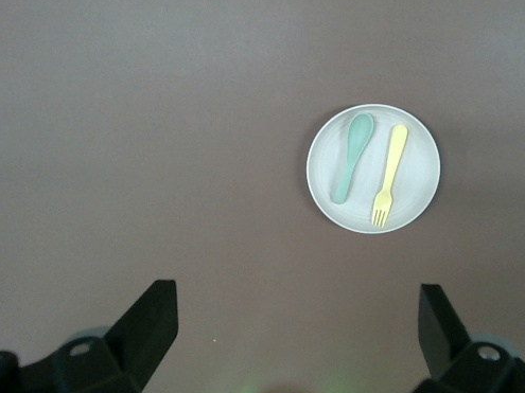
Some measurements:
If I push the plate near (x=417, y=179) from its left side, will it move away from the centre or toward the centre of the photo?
Away from the centre
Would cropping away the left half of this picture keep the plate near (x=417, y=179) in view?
Yes
